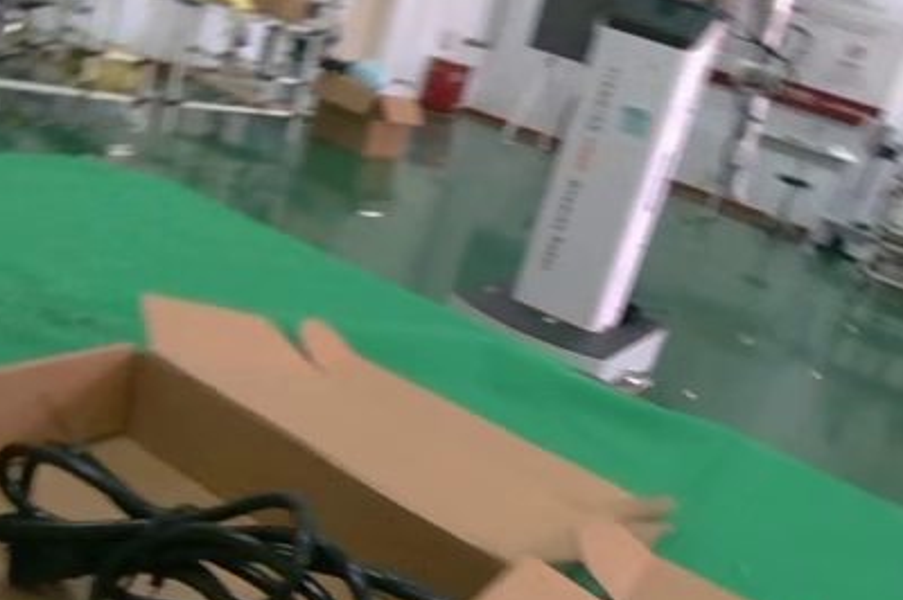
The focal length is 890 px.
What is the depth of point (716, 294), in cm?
451.0
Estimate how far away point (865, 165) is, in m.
5.94
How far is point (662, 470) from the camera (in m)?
0.65
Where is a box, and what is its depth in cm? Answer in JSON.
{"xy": [362, 120], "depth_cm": 538.8}
